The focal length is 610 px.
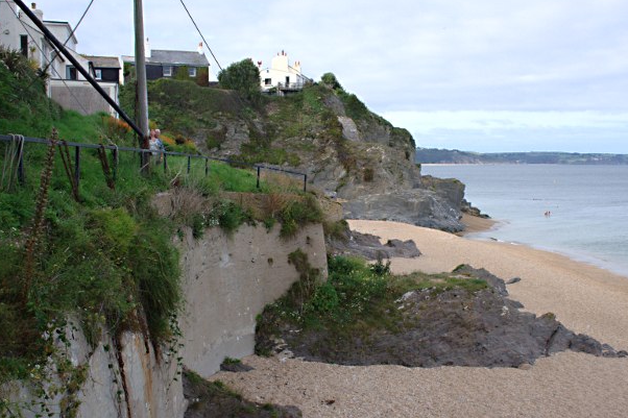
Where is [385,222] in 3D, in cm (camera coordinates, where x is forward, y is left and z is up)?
(4096, -481, -91)

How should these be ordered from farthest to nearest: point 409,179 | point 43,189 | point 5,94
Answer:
point 409,179, point 5,94, point 43,189

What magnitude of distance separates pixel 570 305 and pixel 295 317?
12161 mm

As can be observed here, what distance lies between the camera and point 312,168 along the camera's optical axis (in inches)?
1908

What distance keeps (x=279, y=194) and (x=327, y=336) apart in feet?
12.7

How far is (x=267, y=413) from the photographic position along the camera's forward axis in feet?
36.1

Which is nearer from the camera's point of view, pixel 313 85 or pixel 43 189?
pixel 43 189

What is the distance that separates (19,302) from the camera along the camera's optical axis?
5.29 metres

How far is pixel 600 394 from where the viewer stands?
13994 millimetres

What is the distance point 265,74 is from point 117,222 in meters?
61.5

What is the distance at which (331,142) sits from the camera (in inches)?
1969

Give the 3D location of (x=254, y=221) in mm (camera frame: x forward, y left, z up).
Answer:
(15217, 1496, -312)

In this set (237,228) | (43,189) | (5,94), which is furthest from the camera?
(237,228)

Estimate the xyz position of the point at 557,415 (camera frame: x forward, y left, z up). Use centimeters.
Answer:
(1278, -512, -434)

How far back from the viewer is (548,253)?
39.3 metres

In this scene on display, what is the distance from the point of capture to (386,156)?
4963 cm

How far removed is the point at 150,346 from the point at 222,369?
5875mm

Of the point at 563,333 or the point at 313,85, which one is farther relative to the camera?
the point at 313,85

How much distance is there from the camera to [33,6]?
23464mm

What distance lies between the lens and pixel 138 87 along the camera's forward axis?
12.6m

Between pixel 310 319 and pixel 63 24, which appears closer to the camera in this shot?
pixel 310 319

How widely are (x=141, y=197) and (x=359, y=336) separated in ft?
24.7

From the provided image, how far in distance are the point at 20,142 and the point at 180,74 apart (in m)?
50.2
